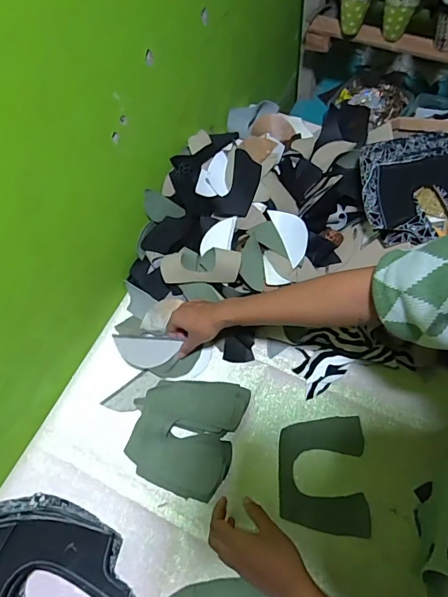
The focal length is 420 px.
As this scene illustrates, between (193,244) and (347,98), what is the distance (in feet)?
2.083

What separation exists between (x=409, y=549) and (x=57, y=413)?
1.799 ft

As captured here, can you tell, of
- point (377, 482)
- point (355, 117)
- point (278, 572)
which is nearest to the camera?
point (278, 572)

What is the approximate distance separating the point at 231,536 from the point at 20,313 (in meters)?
0.382

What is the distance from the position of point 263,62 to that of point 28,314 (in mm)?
871

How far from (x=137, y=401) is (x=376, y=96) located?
2.924ft

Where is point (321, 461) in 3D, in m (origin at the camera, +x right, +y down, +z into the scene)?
(0.143, 0.238, 0.619)

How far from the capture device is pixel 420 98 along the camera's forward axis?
3.233 feet

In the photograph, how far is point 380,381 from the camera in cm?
65.7

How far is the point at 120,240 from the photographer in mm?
685

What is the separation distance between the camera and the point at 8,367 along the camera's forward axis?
568mm

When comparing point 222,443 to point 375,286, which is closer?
point 375,286

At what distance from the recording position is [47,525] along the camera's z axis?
55.3cm

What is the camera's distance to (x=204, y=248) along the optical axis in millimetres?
687

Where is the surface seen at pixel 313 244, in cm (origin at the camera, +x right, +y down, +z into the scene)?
(14.6, -8.9, 67.4)

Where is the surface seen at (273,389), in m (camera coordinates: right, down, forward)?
(0.079, 0.142, 0.665)

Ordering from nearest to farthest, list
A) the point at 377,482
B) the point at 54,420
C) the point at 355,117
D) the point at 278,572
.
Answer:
1. the point at 278,572
2. the point at 377,482
3. the point at 54,420
4. the point at 355,117

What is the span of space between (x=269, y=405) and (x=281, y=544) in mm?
203

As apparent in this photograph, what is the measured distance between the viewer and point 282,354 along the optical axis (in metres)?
0.685

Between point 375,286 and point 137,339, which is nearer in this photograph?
point 375,286

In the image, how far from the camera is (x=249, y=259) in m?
0.712

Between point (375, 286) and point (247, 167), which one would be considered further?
point (247, 167)

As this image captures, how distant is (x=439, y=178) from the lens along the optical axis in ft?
2.133
